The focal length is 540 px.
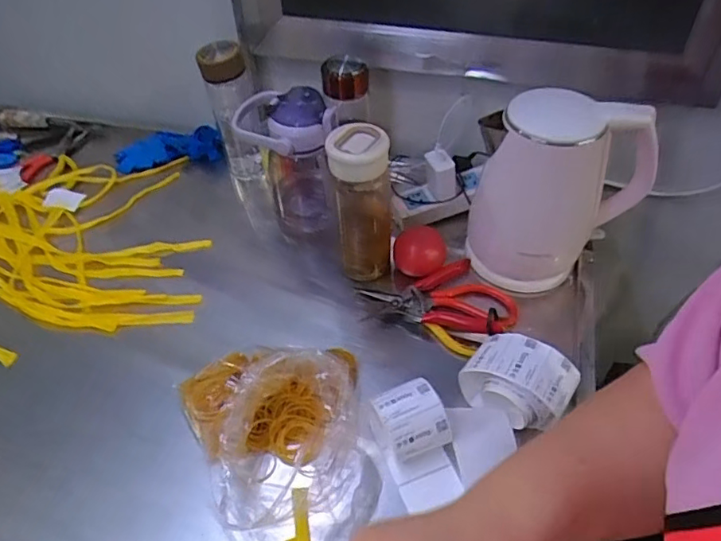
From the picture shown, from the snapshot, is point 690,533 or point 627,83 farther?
point 627,83

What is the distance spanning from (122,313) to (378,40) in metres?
0.533

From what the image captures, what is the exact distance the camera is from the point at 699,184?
0.810 metres

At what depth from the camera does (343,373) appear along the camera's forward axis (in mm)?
521

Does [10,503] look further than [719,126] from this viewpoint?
No

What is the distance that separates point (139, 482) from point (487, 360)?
1.284 feet

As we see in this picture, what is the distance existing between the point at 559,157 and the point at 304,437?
0.414m

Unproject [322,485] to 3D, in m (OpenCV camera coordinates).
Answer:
(-0.038, 0.219, 0.547)

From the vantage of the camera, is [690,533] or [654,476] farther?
[654,476]

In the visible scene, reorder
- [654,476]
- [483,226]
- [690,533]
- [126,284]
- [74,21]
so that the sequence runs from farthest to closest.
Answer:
[74,21] → [126,284] → [483,226] → [654,476] → [690,533]

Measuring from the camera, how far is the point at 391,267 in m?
0.763

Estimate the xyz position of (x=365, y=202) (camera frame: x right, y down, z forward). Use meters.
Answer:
(0.007, -0.091, 0.722)

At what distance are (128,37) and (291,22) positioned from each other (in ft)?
1.399

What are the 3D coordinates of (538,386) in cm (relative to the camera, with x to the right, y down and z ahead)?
(17.9, 11.7, 54.3)

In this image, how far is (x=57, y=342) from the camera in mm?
693

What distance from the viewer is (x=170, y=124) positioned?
117.4 centimetres

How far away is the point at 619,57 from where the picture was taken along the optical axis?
0.706m

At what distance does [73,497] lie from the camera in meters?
0.559

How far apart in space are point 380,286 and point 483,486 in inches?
17.03

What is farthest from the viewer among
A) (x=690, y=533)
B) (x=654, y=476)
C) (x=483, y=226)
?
(x=483, y=226)

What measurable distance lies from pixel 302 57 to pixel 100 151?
1.583ft

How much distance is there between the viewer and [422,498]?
0.545m

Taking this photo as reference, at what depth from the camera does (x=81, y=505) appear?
553mm
